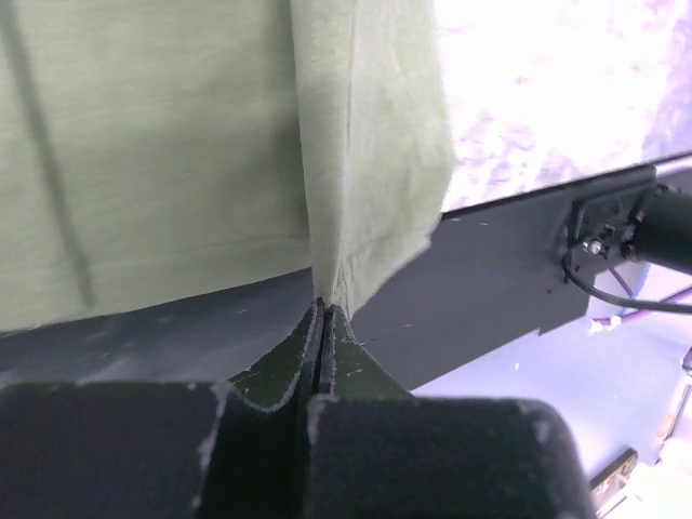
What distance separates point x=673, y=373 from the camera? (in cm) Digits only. 59.0
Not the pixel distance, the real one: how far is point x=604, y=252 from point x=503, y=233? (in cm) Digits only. 12.0
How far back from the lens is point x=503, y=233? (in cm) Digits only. 28.7
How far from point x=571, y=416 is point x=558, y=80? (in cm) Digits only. 35.7
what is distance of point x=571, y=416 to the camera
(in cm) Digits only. 45.5
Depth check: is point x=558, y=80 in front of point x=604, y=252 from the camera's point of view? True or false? True
